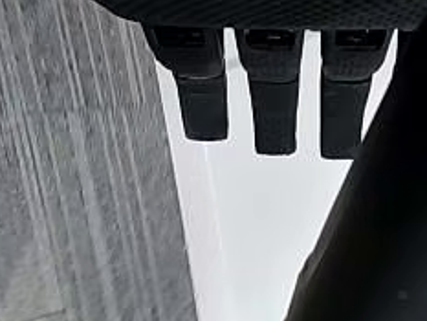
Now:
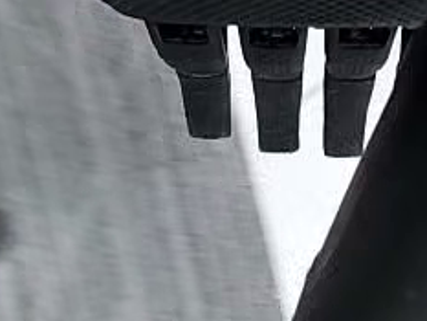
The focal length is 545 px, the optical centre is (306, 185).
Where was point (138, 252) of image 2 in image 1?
[47, 196]
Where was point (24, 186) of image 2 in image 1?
out of view
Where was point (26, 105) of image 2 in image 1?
out of view
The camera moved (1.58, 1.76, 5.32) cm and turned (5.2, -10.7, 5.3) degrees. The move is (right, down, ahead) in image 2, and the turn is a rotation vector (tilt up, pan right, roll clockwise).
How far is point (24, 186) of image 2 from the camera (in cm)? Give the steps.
Same point in image 1: out of view, so can't triangulate
Estimated depth ≈ 54.0 cm
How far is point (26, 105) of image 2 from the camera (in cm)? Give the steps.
Same point in image 1: out of view, so can't triangulate
Estimated depth ≈ 55.0 cm
